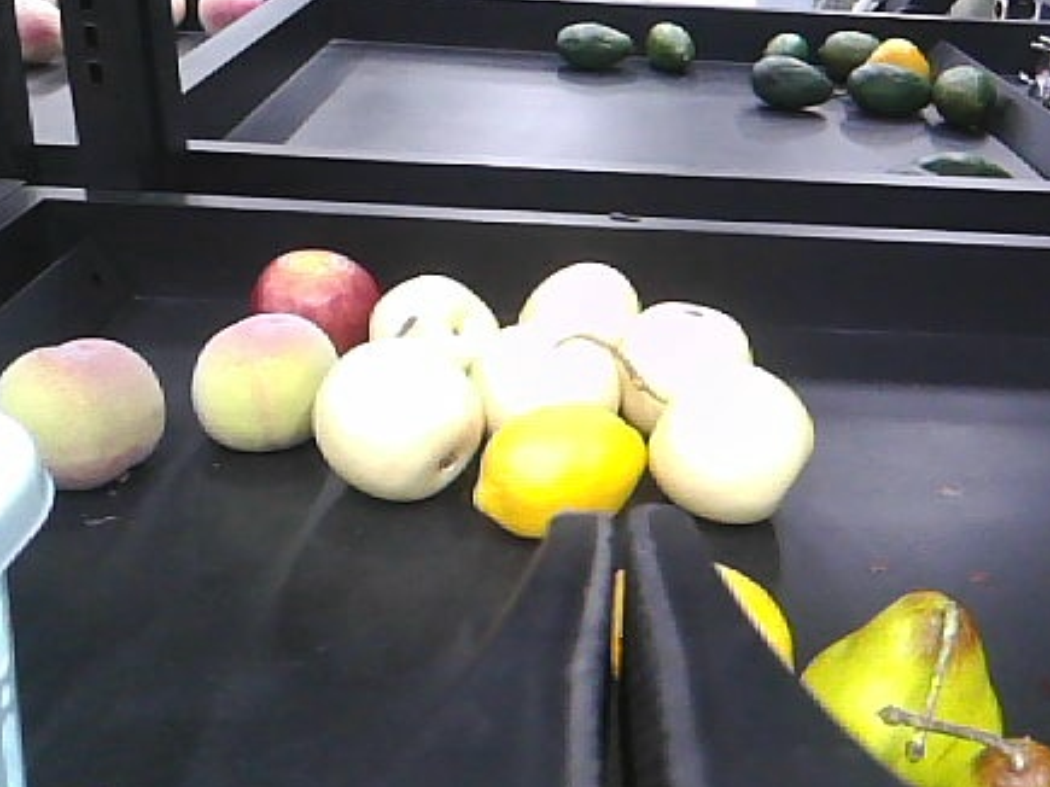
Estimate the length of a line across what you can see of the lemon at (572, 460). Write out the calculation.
True size ≈ 8.8 cm
Opposite edges: (473, 493), (641, 439)
Size in pixels = √((641 − 473)² + (493 − 439)²) = 176 px
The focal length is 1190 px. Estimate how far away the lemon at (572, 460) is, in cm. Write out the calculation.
Distance from the camera = focal length × true size / size in pixels = 1190 × 8.8 / 176 = 59.5 cm
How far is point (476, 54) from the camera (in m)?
1.537
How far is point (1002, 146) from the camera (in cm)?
128.0
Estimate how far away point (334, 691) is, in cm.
49.6
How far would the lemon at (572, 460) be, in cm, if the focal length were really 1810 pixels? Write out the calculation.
Distance from the camera = focal length × true size / size in pixels = 1810 × 8.8 / 176 = 90.5 cm
